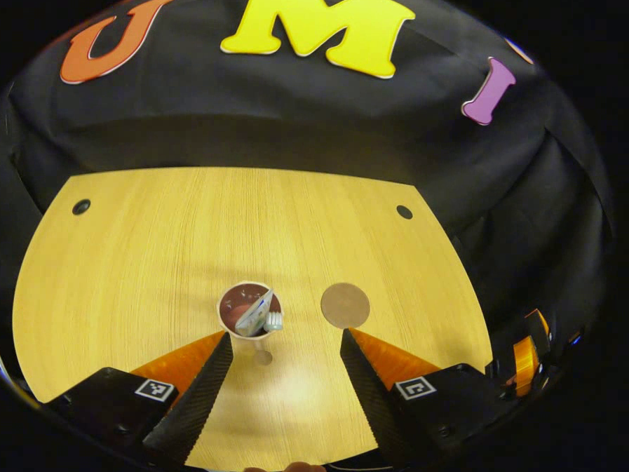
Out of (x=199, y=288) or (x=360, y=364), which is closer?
(x=360, y=364)

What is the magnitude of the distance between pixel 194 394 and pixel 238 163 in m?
0.497

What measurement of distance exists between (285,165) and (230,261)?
0.300 metres

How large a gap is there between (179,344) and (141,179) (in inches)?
15.60

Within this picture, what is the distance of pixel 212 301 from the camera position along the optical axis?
0.277m

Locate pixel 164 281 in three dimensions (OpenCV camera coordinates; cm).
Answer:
(-21.8, 7.5, 26.8)

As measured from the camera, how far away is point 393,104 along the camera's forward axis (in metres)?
0.392

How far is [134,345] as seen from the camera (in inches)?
7.59

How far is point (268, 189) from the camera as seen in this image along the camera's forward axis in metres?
0.452

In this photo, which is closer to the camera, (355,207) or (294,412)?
(294,412)

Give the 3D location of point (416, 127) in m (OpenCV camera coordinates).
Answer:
(0.256, -0.299, 0.451)

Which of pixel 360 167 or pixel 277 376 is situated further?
pixel 360 167

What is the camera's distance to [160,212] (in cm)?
33.8

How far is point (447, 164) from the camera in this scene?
1.707 feet

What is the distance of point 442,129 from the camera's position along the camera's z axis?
0.449 meters

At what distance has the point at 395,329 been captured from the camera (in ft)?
1.061

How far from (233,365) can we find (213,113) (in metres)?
0.489

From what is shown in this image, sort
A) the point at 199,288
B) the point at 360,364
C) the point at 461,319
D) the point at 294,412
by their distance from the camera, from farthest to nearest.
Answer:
1. the point at 461,319
2. the point at 199,288
3. the point at 294,412
4. the point at 360,364

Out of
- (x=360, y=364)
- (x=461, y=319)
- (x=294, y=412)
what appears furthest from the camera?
(x=461, y=319)

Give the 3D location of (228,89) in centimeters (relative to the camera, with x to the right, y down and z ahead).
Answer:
(-14.8, -31.3, 31.0)

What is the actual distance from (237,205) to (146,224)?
178 millimetres

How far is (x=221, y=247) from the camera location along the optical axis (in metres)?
0.334

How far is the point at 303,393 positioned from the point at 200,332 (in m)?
0.167
